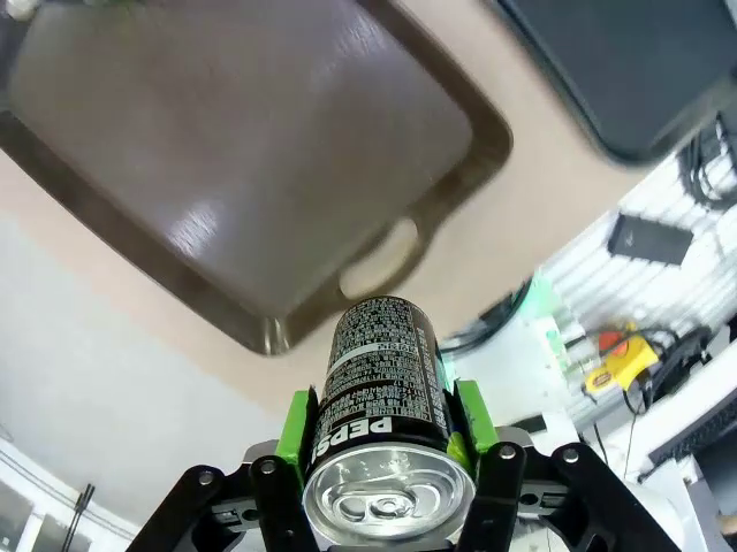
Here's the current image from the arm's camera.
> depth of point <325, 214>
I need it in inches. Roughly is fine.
That's 13 inches.
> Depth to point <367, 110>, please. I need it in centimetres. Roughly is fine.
It's roughly 27 centimetres from the lens.
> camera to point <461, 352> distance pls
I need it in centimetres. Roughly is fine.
Somewhere near 55 centimetres.
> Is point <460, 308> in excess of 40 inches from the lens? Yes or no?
no
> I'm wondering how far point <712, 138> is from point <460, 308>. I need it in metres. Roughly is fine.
Just about 0.45 metres.
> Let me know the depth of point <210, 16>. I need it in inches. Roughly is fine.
Its depth is about 9 inches.
